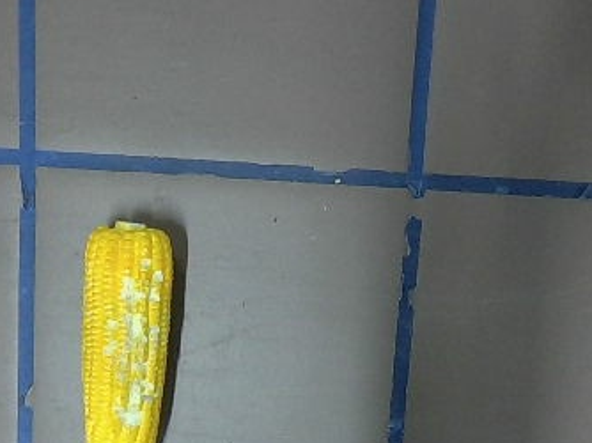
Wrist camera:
[request] Give the depth of the surface at (x=419, y=314) relative to the camera. Measure in cm. Number only.
[reply] 51.2
[request] Give the depth of the surface at (x=227, y=309) relative to the camera. Measure in cm. Number only.
[reply] 51.5
[request] Give the depth of the surface at (x=302, y=422) relative to the camera. Measure in cm. Number only.
[reply] 51.9
[request] Give the depth of the surface at (x=303, y=62) relative to the camera. Measure in cm. Number only.
[reply] 50.3
